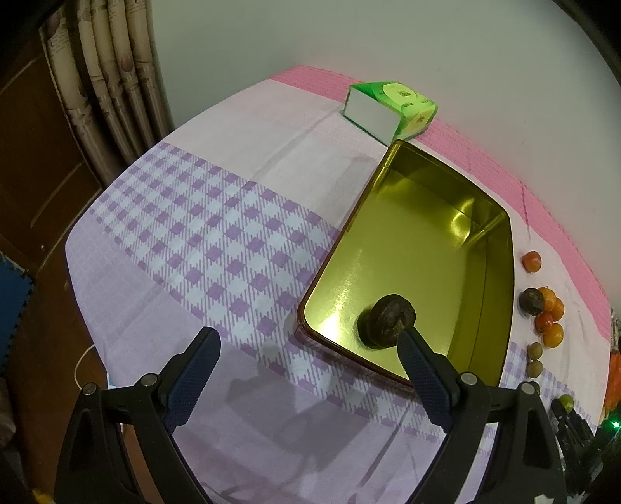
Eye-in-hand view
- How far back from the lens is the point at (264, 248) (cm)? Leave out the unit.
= 20.7
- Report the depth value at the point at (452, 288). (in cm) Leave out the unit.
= 21.6
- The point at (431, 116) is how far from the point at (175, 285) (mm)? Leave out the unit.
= 431
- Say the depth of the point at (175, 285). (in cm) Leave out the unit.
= 18.2
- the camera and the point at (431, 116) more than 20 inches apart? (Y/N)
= N
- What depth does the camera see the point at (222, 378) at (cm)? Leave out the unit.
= 15.8
